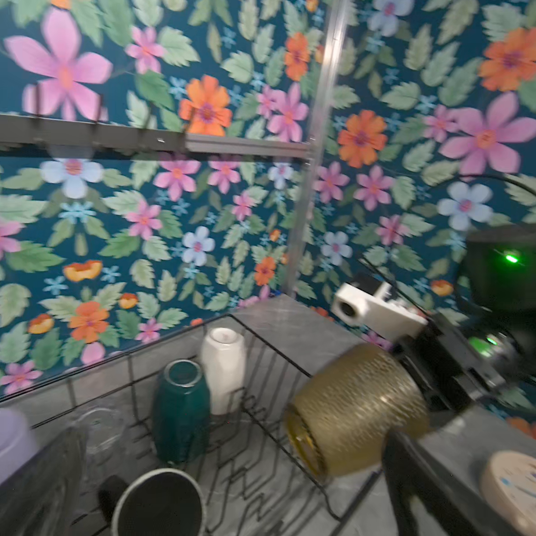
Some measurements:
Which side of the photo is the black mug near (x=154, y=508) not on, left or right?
right
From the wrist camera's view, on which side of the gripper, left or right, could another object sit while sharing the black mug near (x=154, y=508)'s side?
left
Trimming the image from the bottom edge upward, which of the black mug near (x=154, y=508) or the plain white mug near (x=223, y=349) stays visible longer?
the plain white mug
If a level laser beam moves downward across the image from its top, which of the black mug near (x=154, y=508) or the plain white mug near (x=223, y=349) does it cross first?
the plain white mug
